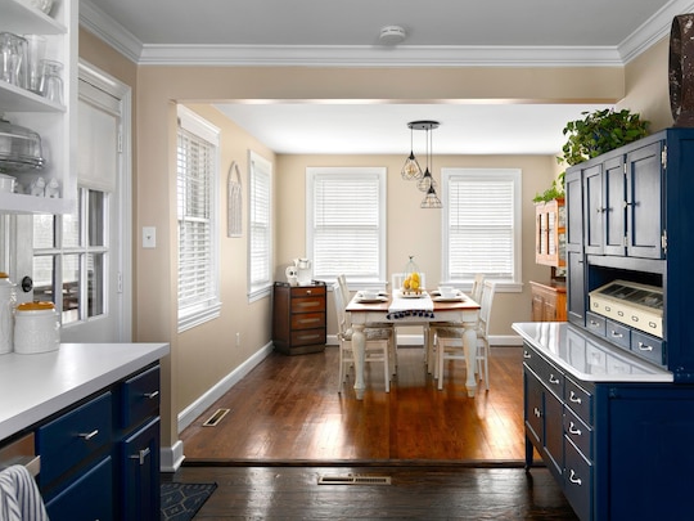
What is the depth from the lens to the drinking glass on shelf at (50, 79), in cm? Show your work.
Opposite edges: (52, 59), (50, 101)
Physical size parallel to the image plane ~ 15.4 cm
Size in pixels = sqrt((52 - 50)**2 + (101 - 59)**2) = 42 px
Focal length ~ 550 px
Distance = focal length * physical size / size in pixels = 550 * 15.4 / 42 = 201.7 cm
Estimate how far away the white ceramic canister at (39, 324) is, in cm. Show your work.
Opposite edges: (36, 301), (36, 354)
Physical size parallel to the image plane ~ 20.3 cm
Size in pixels = 354 - 301 = 53 px
Distance = focal length * physical size / size in pixels = 550 * 20.3 / 53 = 210.7 cm
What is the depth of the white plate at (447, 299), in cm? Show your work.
Opposite edges: (432, 299), (463, 298)
Physical size parallel to the image plane ~ 31.0 cm
Size in pixels = sqrt((463 - 432)**2 + (299 - 298)**2) = 31 px
Distance = focal length * physical size / size in pixels = 550 * 31.0 / 31 = 550.0 cm
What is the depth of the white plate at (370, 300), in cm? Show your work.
Opposite edges: (356, 300), (387, 300)
Physical size parallel to the image plane ~ 30.7 cm
Size in pixels = 387 - 356 = 31 px
Distance = focal length * physical size / size in pixels = 550 * 30.7 / 31 = 544.7 cm
